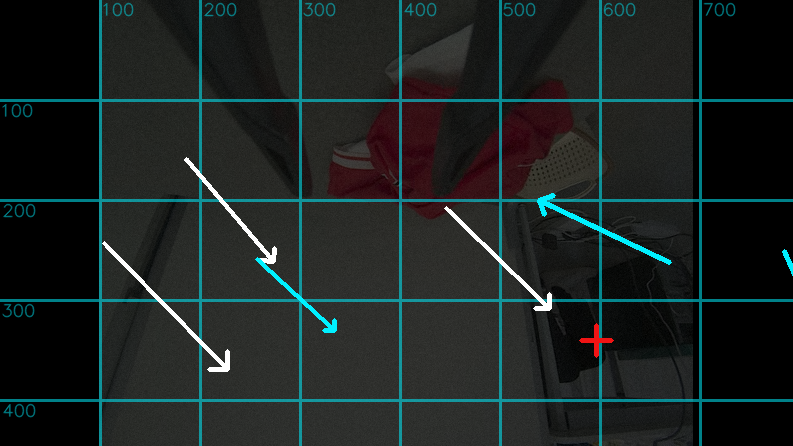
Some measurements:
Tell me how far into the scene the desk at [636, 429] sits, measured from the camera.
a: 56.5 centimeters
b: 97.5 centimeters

b

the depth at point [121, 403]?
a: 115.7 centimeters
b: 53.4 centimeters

b

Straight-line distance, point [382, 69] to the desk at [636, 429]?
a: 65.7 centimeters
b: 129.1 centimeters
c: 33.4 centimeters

b

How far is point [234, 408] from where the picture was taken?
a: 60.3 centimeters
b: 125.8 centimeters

a

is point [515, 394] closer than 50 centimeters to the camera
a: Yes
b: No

b

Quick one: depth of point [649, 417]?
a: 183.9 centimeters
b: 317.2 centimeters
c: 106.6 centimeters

c

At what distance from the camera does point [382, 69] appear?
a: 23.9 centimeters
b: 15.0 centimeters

a

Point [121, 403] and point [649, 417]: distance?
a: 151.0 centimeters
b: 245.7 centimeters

a

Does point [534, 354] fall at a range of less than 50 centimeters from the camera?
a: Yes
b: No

b

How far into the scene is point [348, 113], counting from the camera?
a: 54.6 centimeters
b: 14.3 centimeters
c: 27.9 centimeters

c

